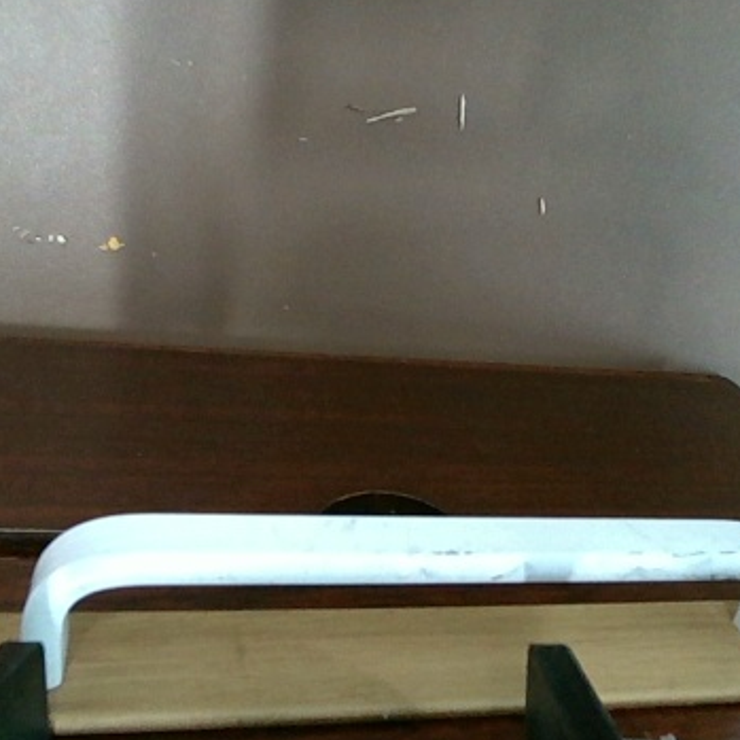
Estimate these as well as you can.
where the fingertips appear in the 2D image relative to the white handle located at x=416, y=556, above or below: below
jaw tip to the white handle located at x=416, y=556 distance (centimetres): 3.6
